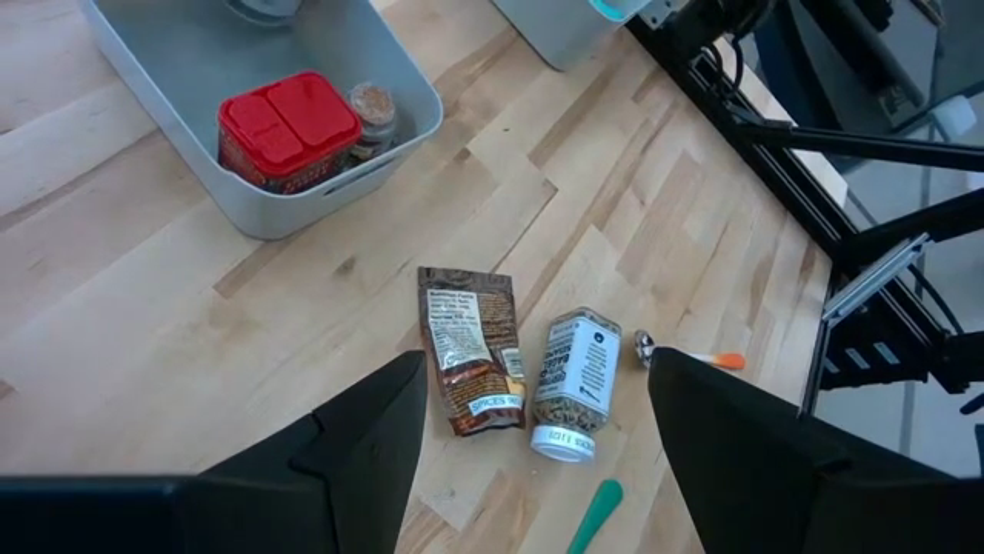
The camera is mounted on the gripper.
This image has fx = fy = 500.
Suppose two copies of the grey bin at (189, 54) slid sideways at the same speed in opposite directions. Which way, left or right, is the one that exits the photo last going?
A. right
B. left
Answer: A.
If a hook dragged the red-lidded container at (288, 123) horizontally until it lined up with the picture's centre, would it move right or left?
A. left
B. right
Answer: B.
